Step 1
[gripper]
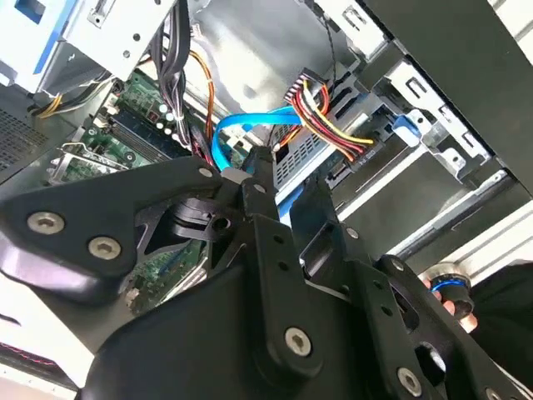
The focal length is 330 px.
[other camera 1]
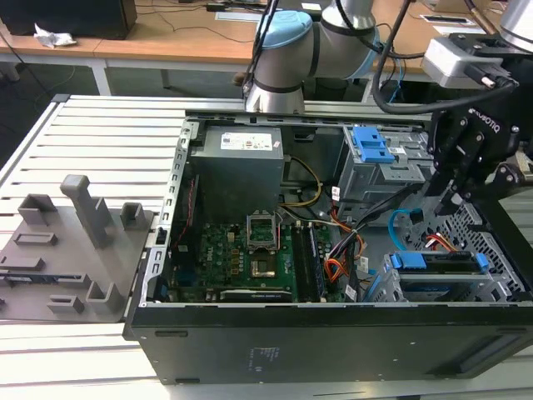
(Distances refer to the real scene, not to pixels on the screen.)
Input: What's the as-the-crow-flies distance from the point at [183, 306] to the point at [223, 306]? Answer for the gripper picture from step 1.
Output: 0.9 cm
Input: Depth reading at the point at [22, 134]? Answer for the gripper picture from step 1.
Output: 30.0 cm
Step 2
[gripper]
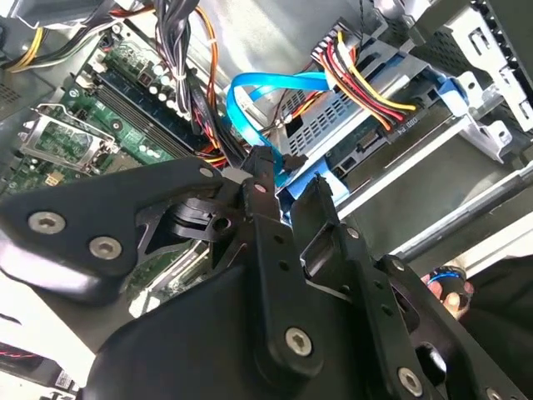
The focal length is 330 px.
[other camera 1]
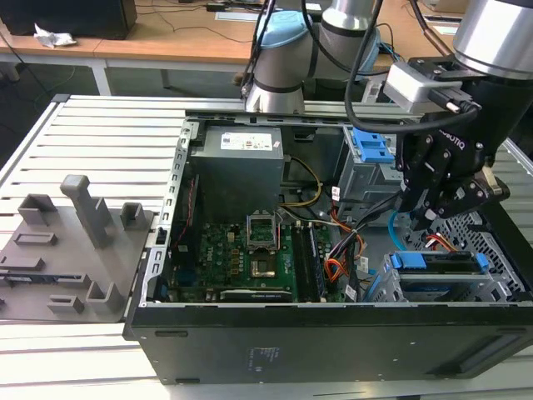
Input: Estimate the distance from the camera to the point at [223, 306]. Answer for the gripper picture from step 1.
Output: 7.0 cm
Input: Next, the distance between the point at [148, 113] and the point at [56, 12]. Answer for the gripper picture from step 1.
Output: 18.2 cm
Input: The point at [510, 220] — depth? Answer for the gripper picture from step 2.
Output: 18.7 cm
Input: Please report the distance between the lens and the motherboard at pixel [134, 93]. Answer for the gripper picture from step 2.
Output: 27.8 cm
